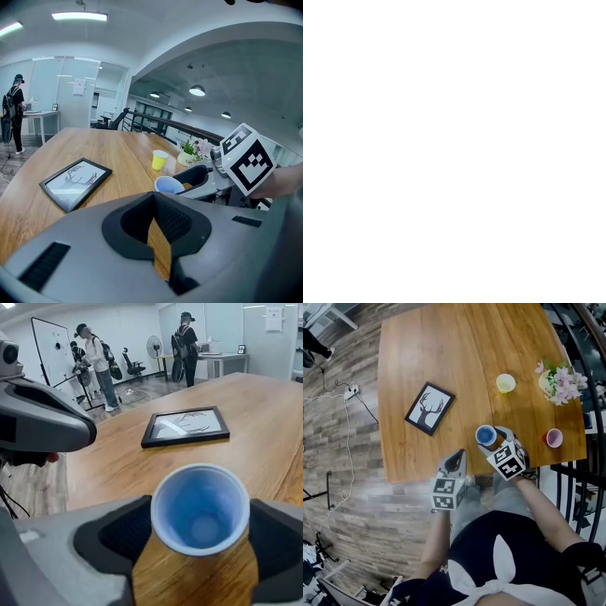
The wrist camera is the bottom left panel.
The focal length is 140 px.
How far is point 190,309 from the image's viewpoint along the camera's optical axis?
2.586m

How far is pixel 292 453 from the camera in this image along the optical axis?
0.188 m

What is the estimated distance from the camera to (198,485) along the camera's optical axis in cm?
11.5

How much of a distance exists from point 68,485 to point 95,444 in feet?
0.463

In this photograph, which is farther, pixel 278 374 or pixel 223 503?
pixel 278 374

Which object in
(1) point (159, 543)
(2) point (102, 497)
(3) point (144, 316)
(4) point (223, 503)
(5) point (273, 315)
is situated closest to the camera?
(4) point (223, 503)

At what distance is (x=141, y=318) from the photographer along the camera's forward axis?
148.76 inches

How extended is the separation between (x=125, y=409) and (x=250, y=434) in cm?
277.4

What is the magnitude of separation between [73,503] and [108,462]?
113 mm

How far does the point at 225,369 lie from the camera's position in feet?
8.885

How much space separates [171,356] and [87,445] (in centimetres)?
417.4

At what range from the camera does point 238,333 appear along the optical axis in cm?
194.3

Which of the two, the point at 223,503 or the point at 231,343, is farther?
the point at 231,343

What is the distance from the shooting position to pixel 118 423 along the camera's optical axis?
1.591ft

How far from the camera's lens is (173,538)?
0.101 metres

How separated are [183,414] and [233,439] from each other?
0.181 metres

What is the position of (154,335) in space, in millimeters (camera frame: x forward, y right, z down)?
(4219, -178, -4338)

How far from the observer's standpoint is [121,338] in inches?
157.10

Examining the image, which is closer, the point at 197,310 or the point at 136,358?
the point at 197,310

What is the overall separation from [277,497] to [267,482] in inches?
1.20

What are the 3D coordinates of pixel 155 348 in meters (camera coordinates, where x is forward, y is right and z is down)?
(4.358, -0.084, -3.812)

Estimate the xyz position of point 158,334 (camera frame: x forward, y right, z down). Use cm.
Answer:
(423.5, -0.9, -443.7)

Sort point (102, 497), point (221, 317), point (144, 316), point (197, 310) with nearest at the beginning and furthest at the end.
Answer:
1. point (102, 497)
2. point (221, 317)
3. point (197, 310)
4. point (144, 316)
